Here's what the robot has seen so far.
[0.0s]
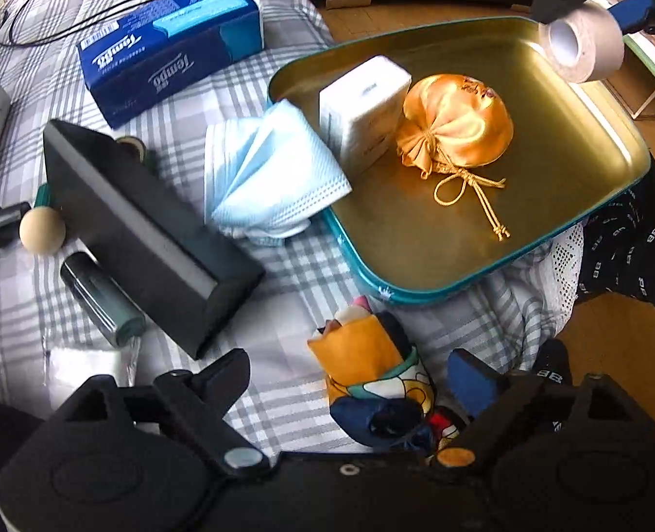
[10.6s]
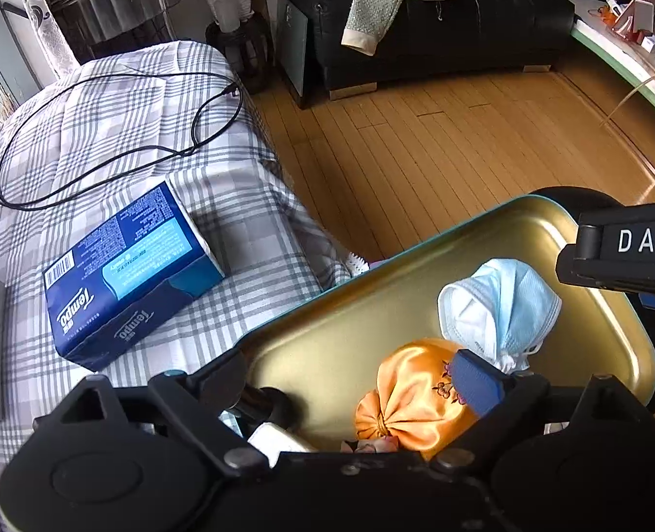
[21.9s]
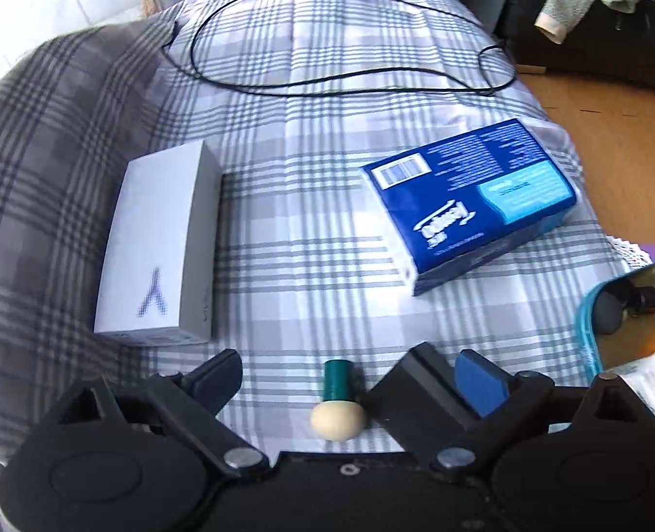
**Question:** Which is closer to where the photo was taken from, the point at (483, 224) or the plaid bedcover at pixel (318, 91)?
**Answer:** The point at (483, 224).

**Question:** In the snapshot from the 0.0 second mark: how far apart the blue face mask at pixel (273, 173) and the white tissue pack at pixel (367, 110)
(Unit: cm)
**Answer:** ~5.8 cm.

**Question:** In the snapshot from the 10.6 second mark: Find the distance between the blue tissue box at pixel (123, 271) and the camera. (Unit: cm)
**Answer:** ~25.4 cm.

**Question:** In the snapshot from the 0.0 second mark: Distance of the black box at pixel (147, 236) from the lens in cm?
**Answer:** ~15.4 cm.

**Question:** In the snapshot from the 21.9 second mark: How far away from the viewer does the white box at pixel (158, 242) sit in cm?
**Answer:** ~27.5 cm.

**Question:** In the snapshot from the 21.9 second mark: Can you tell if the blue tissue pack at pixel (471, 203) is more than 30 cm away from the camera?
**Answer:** No.

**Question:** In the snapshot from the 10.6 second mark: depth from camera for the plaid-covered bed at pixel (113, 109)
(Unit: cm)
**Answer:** ~46.0 cm.

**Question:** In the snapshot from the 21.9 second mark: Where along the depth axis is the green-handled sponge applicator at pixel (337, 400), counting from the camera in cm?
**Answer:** ~23.7 cm.

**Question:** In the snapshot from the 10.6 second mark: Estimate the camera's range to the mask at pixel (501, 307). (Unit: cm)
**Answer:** ~22.2 cm.

